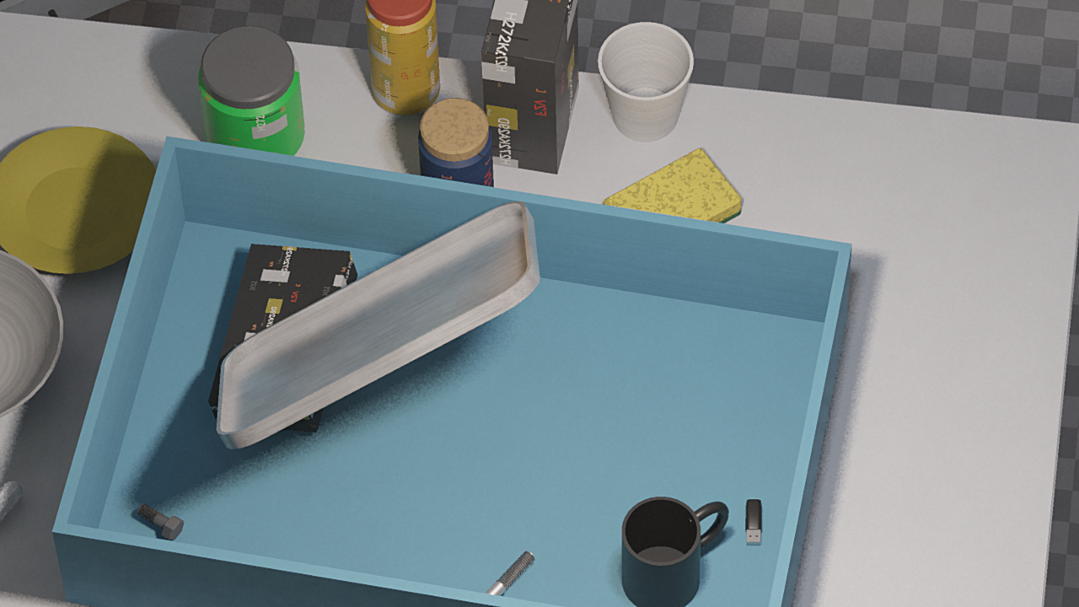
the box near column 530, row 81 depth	4.23 m
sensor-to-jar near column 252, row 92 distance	4.26 m
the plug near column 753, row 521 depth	4.14 m
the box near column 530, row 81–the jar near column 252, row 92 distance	0.24 m
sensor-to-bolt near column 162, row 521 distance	4.15 m
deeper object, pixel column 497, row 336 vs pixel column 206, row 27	pixel column 206, row 27
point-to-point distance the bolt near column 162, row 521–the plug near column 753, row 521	0.50 m
